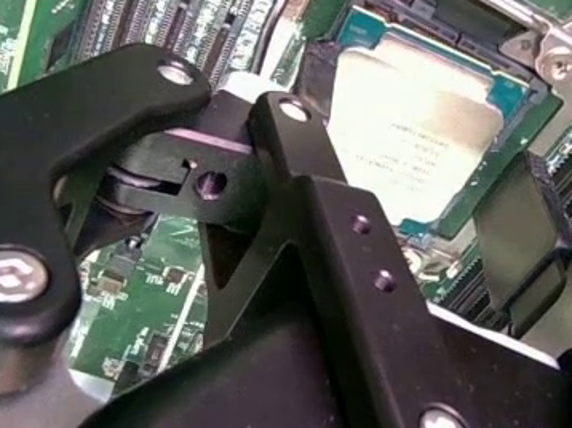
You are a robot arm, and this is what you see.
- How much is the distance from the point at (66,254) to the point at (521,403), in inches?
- Roughly 2 in.
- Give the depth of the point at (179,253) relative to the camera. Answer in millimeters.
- The point at (179,253) sits about 196 mm away.
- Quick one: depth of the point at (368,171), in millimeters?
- About 157 mm from the camera.
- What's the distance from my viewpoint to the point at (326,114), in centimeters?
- 14 cm, roughly.
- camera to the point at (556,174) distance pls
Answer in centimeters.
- 16 cm or so.
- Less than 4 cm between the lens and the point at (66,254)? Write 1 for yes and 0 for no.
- 0
